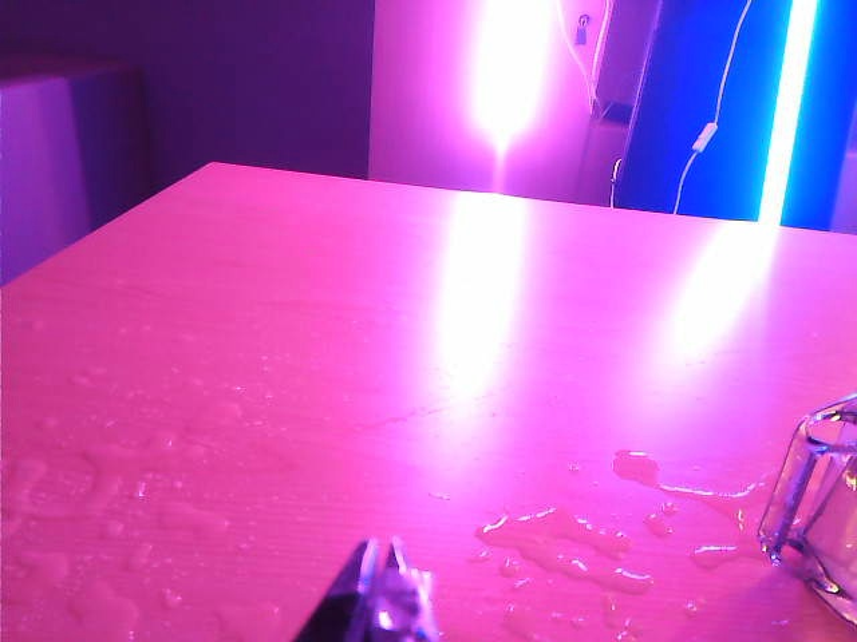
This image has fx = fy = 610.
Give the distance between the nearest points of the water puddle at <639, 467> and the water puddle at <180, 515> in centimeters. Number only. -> 22
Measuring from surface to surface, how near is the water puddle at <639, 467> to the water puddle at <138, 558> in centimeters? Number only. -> 26
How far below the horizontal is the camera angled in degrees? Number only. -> 27
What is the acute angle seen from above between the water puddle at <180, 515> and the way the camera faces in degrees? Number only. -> 72
